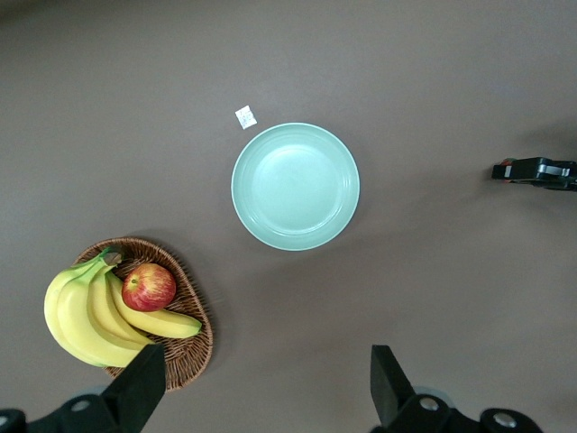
depth of the small white tag seen at (245, 116) (centimeters) = 54
the pale mint-green plate seen at (295, 187) forward distance from tips along the gripper's pointing direction (centimeters) = 40
left/right shift for the small white tag seen at (245, 116) (centimeters; use signs: + is right) = -6
Camera frame vertical offset sign from the gripper's centerline for the pale mint-green plate seen at (295, 187) = up
Up or down in image to aim the fingers at the small white tag seen at (245, 116) = up
the pale mint-green plate seen at (295, 187) left-right relation to gripper = right
